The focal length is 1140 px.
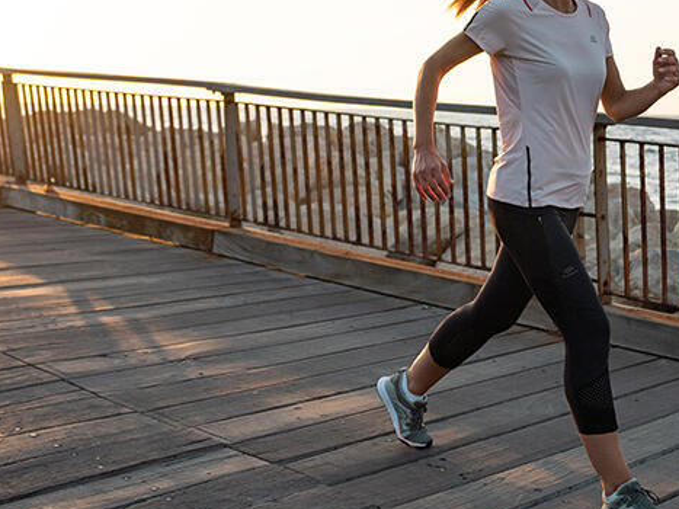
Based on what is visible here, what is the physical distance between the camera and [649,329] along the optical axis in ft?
17.8

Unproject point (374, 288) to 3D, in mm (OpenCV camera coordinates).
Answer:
(219, 202, 6921)

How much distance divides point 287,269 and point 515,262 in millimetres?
4003

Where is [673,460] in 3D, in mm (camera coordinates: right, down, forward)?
(1215, 748, 4083)

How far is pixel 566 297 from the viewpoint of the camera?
352 centimetres

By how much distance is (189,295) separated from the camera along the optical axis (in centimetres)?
690

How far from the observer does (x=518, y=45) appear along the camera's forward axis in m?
3.54

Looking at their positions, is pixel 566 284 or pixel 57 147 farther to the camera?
pixel 57 147

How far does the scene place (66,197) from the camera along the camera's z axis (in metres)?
9.60

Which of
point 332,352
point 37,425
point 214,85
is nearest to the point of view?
point 37,425

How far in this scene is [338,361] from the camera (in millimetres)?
5476

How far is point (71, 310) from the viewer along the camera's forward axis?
6.52 meters

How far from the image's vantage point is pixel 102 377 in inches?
207

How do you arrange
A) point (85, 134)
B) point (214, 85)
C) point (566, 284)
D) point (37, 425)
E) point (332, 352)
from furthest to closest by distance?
1. point (85, 134)
2. point (214, 85)
3. point (332, 352)
4. point (37, 425)
5. point (566, 284)

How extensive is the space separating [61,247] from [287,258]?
6.17 ft

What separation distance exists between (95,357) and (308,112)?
2.45 metres

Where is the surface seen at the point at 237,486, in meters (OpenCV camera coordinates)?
(-0.33, 0.77, 3.95)

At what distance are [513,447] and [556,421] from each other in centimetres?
35

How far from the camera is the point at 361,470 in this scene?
4.09 meters

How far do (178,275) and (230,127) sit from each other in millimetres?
1065

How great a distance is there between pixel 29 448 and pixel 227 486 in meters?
0.84

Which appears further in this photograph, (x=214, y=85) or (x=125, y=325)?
(x=214, y=85)

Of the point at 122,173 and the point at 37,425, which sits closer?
the point at 37,425
